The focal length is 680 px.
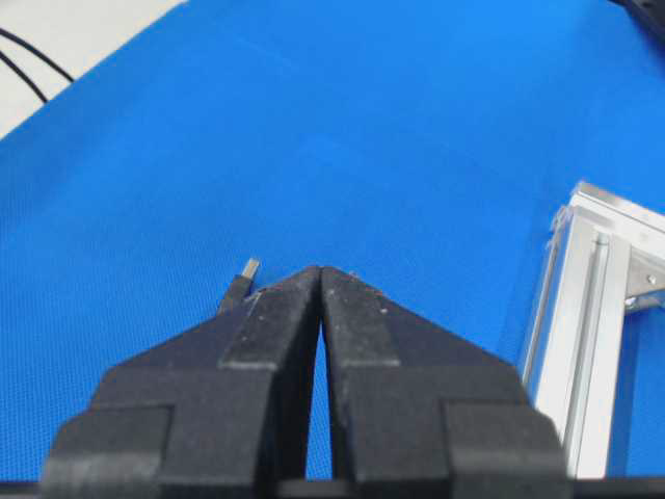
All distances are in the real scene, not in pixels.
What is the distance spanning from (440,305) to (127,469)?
0.231 meters

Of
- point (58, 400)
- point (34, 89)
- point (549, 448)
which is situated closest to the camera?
point (549, 448)

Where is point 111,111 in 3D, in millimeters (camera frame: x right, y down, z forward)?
(-103, -70, 321)

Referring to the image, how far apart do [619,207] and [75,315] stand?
0.239 meters

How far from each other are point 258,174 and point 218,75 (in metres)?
0.073

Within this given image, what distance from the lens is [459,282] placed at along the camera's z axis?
0.297 m

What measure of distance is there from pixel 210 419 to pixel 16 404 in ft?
0.587

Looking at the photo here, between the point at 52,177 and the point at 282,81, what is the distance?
0.133m

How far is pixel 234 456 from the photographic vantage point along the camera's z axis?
67mm

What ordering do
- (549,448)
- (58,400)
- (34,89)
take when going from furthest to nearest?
1. (34,89)
2. (58,400)
3. (549,448)

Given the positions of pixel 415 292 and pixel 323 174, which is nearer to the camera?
pixel 415 292

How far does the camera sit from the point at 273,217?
11.79 inches

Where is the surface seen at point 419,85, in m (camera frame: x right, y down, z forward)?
(0.052, -0.098, 0.383)

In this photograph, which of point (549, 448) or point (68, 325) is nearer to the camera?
point (549, 448)

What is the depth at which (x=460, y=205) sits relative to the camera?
1.078 feet

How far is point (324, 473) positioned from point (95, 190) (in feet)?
0.503

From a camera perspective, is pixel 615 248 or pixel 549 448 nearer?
pixel 549 448

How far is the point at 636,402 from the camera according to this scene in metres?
0.274

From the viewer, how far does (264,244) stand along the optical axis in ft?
0.945

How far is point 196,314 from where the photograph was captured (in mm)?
259

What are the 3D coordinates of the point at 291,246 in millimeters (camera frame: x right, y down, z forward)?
(-16, -5, 291)

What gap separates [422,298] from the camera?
0.287 meters

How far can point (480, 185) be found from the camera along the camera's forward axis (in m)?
0.341
